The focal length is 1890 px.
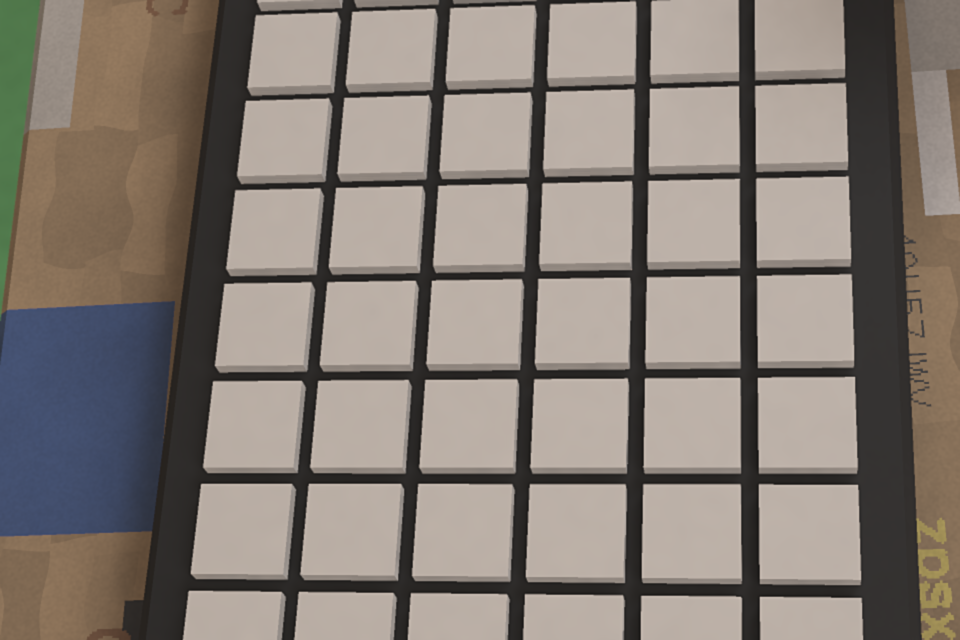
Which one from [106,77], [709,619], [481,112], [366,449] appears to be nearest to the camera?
[709,619]

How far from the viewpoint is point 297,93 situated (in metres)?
0.359

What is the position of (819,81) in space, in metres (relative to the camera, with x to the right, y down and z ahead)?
(0.062, -0.043, 0.344)

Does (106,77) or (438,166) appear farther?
(106,77)

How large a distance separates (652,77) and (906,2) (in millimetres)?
56

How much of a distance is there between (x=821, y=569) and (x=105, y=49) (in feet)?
0.598

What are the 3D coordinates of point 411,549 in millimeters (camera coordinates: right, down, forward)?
(-12, 39, 319)

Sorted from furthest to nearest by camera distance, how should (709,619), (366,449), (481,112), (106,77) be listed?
(106,77) > (481,112) > (366,449) > (709,619)

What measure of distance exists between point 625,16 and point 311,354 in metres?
0.086

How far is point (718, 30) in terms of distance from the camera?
0.348 meters

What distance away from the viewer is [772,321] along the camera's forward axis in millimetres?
323

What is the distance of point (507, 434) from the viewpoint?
1.055 ft

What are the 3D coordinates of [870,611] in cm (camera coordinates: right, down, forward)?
(6.3, 4.7, 30.3)

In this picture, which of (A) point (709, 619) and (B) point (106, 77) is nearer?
(A) point (709, 619)

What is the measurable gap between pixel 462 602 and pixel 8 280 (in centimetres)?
11.9

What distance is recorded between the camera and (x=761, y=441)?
1.032 feet

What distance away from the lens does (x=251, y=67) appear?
1.180 feet

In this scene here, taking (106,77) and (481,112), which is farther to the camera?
(106,77)

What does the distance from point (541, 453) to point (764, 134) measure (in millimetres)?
71

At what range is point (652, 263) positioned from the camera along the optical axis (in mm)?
331

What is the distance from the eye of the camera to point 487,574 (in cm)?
31.2

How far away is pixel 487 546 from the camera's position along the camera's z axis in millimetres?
314
